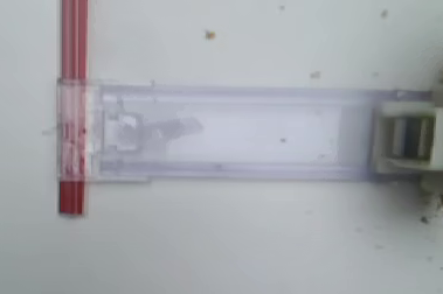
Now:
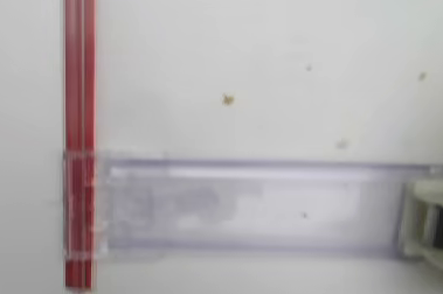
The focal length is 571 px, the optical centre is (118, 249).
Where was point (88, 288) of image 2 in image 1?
[80, 213]
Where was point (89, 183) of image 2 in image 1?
[82, 109]
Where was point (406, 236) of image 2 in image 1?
[378, 155]
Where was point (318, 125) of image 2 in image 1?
[293, 53]
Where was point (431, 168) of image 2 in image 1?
[398, 92]
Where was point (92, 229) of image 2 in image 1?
[85, 153]
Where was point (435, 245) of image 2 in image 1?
[404, 155]
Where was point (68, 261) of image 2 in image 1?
[61, 185]
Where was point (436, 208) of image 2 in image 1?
[402, 119]
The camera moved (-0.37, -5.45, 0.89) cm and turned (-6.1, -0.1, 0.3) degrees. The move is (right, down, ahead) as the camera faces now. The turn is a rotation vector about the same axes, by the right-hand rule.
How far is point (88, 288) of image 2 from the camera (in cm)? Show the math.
Same point in image 1: (80, 213)
Lens distortion: small
With the camera's turn undone = (80, 213) rotated by (6.1, 0.1, -0.3) degrees = (80, 152)
Disparity in y = 152 − 288 = -136 px
Pixels from centre = 152 − 249 = -97 px
Depth = (focal length × move down − pixels from centre × move ahead) / disparity = (571 × (-5.45) − (-97) × 0.89) / (-136) = (-3111.95 − (-86.33)) / (-136) = -3025.62 / (-136) = 22.2 cm
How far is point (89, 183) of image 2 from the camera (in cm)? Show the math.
Same point in image 1: (82, 109)
Lens distortion: small
With the camera's turn undone = (82, 109) rotated by (6.1, 0.1, -0.3) degrees = (81, 43)
Disparity in y = 43 − 183 = -140 px
Pixels from centre = 43 − 249 = -206 px
Depth = (focal length × move down − pixels from centre × move ahead) / disparity = (571 × (-5.45) − (-206) × 0.89) / (-140) = (-3111.95 − (-183.34)) / (-140) = -2928.61 / (-140) = 20.9 cm
